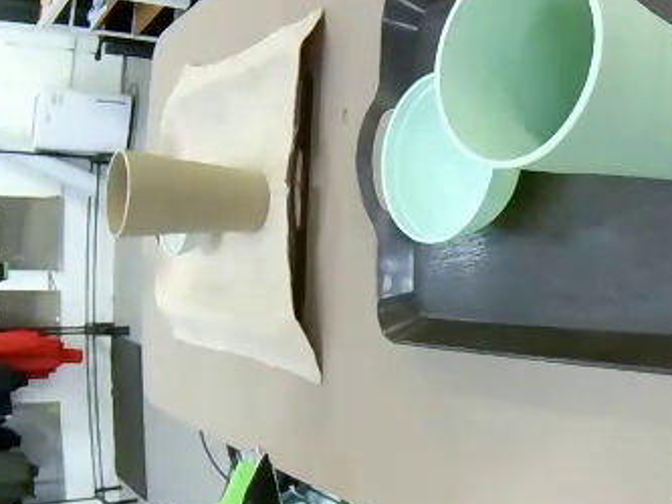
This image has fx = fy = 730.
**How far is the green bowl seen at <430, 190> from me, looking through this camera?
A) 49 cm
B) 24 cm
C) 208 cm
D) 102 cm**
A

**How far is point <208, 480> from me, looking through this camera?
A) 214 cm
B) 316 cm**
B

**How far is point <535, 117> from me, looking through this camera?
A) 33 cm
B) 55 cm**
A

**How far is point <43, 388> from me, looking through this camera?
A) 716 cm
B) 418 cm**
B

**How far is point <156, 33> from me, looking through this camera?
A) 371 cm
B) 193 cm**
A

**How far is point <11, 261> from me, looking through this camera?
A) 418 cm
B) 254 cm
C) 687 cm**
A

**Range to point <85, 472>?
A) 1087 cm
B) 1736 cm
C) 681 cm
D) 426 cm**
D

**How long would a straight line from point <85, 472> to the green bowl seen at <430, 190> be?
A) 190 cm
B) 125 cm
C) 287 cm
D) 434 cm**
D

